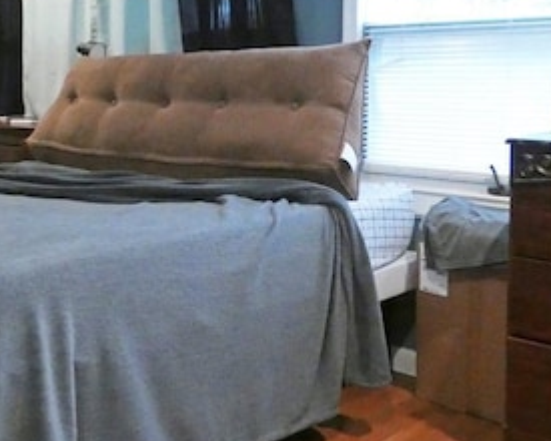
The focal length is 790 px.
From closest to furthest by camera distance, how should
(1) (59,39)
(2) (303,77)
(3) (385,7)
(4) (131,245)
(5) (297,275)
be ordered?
(4) (131,245)
(5) (297,275)
(2) (303,77)
(3) (385,7)
(1) (59,39)

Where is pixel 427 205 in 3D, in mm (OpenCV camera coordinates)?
(525, -62, 2885)

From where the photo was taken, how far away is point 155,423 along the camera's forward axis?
5.81ft

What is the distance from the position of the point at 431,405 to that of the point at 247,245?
104 centimetres

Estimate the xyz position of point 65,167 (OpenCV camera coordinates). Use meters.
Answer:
(-0.79, -0.20, 2.91)

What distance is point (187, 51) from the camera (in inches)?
135

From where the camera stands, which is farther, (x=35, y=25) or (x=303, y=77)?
(x=35, y=25)

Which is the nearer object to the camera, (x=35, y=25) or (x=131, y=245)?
(x=131, y=245)

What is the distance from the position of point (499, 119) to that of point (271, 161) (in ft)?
2.80

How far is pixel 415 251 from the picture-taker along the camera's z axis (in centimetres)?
274

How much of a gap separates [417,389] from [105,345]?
140 centimetres

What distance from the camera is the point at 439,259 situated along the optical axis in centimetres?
256

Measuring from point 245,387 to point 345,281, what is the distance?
16.9 inches

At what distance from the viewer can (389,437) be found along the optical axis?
2413mm

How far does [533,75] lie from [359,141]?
64 centimetres

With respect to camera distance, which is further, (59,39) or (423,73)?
(59,39)

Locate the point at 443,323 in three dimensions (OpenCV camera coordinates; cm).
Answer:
(52, 31, 263)

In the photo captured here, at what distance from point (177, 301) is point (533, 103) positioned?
5.01 ft

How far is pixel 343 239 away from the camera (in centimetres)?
222

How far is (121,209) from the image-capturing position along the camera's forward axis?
2.06 m

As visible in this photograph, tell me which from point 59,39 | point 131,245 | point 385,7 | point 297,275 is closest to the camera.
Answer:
point 131,245

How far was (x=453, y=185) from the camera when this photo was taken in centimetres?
291

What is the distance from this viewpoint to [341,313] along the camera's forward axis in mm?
2230
